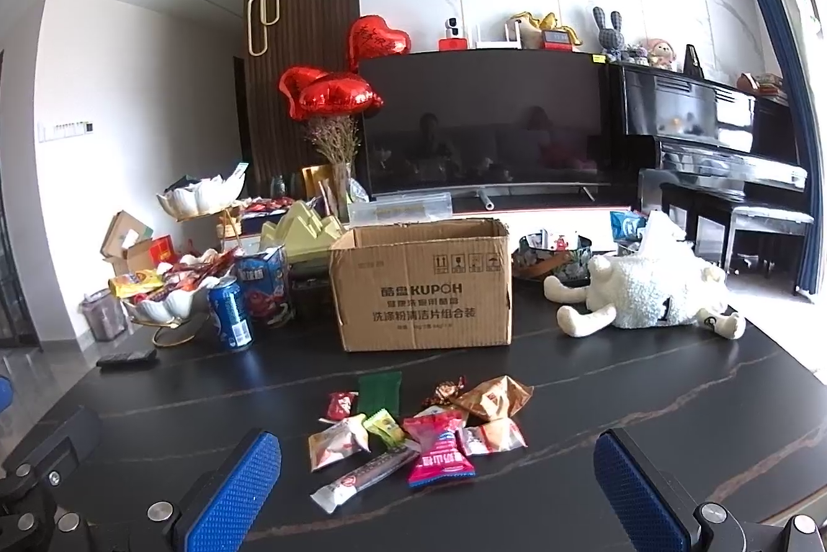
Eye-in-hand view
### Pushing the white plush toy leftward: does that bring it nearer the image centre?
Yes.

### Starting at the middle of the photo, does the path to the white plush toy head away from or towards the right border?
Towards.

